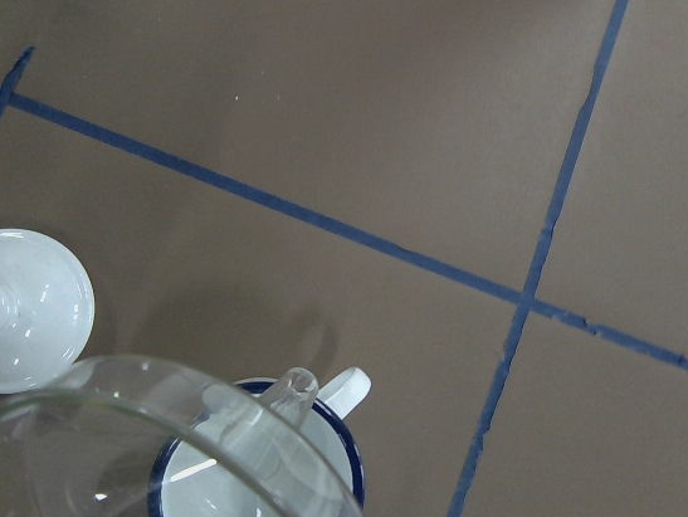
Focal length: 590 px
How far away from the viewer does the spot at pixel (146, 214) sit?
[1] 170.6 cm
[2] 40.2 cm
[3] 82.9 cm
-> 2
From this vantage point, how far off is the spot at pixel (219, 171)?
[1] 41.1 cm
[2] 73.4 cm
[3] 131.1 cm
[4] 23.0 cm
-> 1
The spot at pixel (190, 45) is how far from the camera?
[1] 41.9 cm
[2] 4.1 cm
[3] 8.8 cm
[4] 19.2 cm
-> 1
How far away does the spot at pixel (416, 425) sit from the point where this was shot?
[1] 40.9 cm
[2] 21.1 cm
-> 1
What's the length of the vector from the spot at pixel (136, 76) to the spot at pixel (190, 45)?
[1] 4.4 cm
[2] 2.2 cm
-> 1
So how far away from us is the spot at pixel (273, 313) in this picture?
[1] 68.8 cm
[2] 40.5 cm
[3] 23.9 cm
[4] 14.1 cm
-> 2
